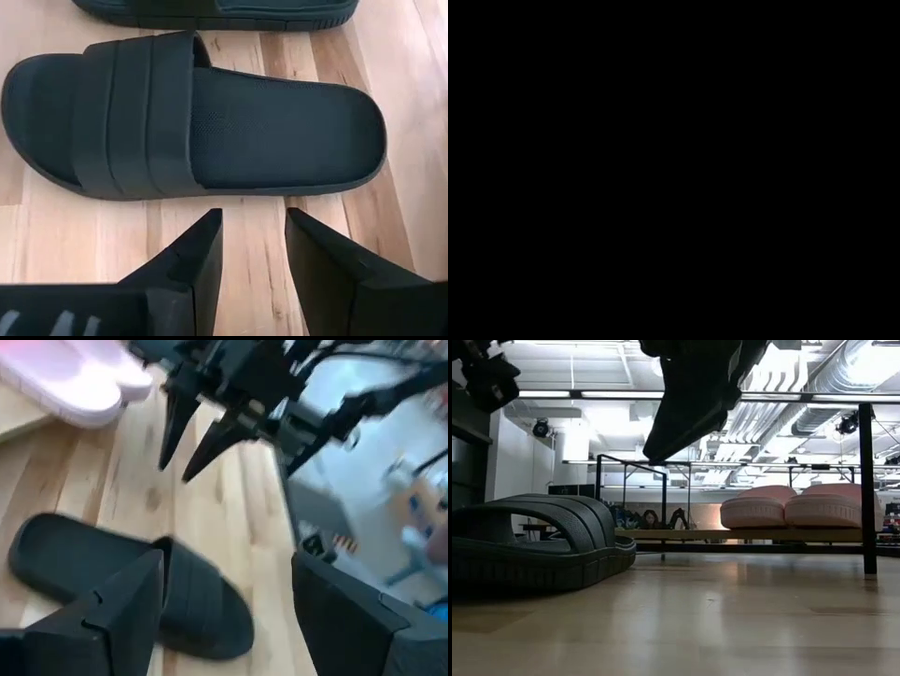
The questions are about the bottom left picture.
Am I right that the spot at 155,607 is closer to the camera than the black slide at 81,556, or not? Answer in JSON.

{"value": true}

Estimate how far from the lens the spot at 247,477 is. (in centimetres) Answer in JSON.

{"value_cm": 58.5}

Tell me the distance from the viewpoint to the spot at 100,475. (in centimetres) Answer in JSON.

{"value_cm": 39.5}

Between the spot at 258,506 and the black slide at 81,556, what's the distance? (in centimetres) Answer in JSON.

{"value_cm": 32.3}

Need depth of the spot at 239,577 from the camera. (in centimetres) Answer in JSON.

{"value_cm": 43.7}

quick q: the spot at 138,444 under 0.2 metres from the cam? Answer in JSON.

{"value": false}

